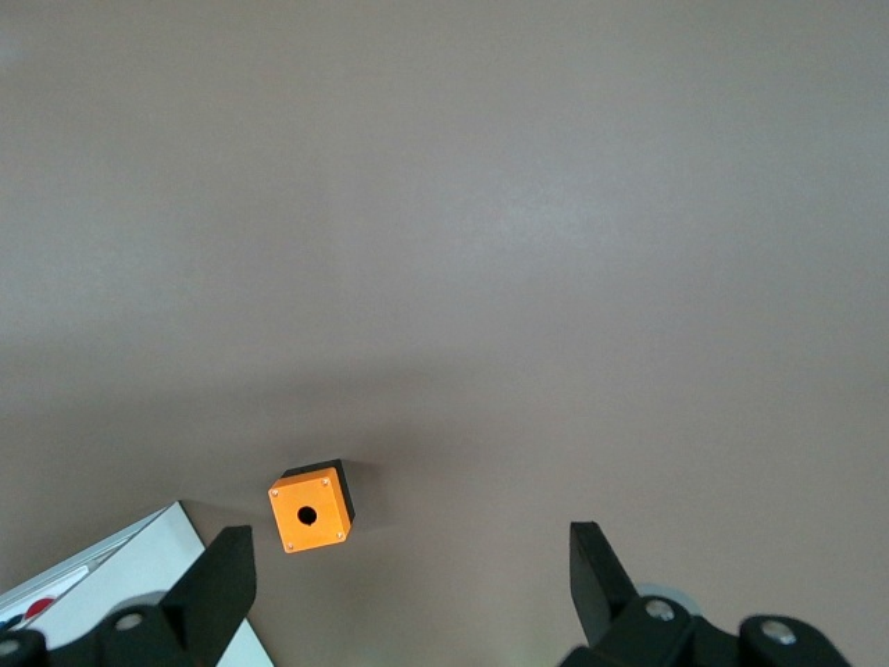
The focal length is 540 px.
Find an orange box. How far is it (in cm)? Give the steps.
Pixel: (310, 496)
Opposite edges: (303, 467), (320, 545)
Size in pixels = sqrt((320 - 303)^2 + (545 - 467)^2) = 80 px
Actual size: about 9.0 cm
Depth = focal length * actual size / size in pixels = 540 * 9.0 / 80 = 60.8 cm
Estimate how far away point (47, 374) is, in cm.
65.0
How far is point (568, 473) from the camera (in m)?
0.653
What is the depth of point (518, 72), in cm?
60.1
